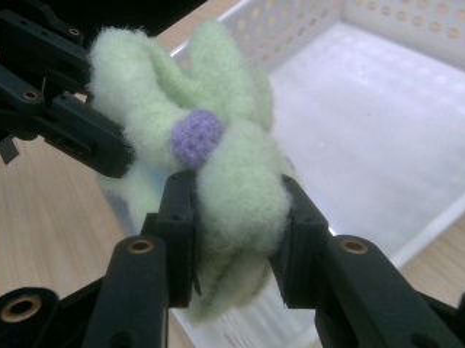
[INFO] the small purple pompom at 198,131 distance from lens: 9 cm
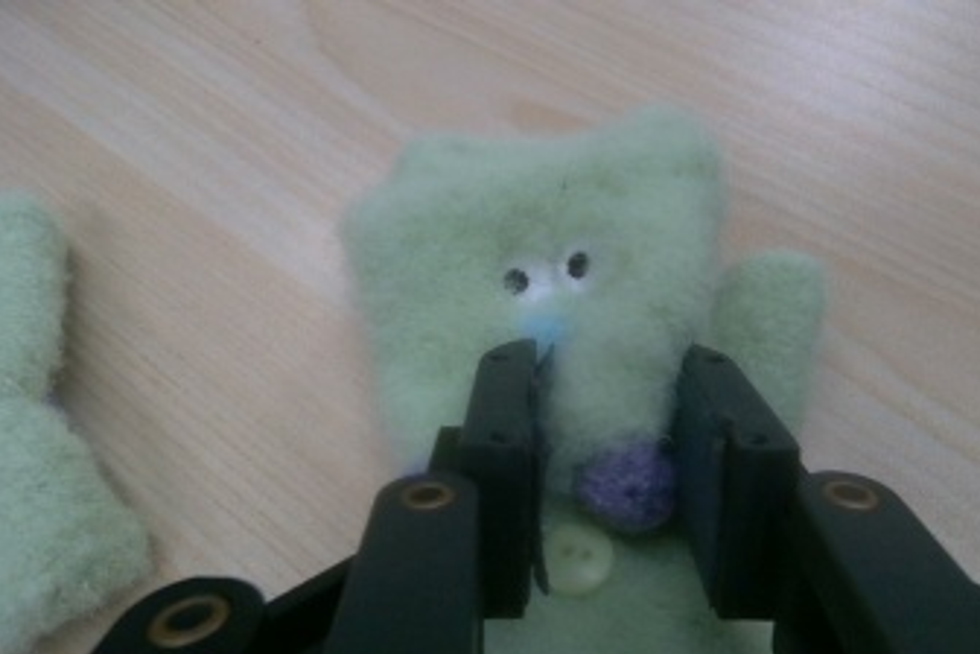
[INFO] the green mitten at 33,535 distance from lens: 10 cm
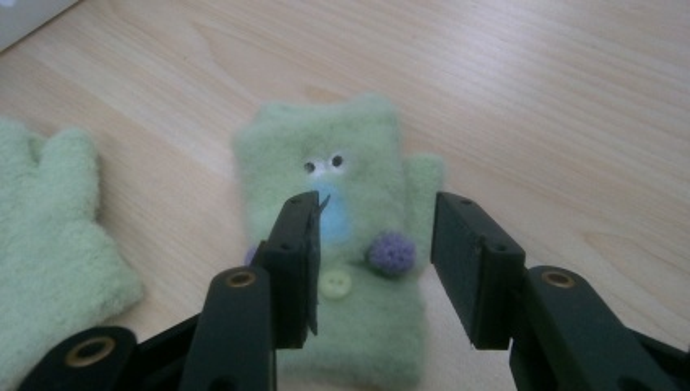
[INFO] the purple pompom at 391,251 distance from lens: 12 cm
